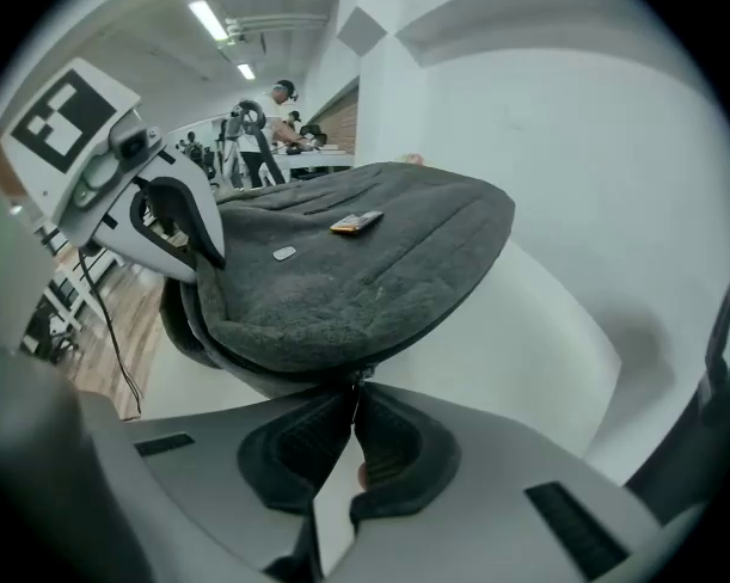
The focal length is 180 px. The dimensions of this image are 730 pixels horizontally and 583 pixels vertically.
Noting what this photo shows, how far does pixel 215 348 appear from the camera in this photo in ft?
0.317

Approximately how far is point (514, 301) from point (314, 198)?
0.323 metres

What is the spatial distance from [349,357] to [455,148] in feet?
2.816

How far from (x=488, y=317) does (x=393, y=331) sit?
0.148 m

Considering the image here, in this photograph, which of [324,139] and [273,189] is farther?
[324,139]

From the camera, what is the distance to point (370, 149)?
836mm

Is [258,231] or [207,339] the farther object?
[258,231]

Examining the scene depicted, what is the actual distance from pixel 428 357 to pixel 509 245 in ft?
1.120

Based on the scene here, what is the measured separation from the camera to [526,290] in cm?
21.8

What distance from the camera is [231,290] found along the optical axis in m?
0.131

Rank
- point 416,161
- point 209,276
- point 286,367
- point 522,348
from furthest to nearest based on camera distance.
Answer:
1. point 416,161
2. point 522,348
3. point 209,276
4. point 286,367

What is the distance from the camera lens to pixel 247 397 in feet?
0.391

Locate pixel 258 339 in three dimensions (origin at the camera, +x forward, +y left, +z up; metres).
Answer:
(0.089, 0.059, -0.027)

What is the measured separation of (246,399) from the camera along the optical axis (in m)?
0.119

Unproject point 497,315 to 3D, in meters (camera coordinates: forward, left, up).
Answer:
(0.183, -0.154, -0.028)

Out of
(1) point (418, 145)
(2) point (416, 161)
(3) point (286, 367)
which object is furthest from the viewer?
(1) point (418, 145)

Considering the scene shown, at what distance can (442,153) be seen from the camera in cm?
64.1

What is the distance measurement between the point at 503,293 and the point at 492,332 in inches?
3.17

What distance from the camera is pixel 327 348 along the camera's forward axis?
3.58 inches

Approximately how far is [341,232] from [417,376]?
16.5 cm

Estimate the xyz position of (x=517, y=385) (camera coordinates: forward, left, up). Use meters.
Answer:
(0.125, -0.140, -0.085)

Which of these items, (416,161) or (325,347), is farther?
(416,161)

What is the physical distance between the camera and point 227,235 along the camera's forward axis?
0.171 m
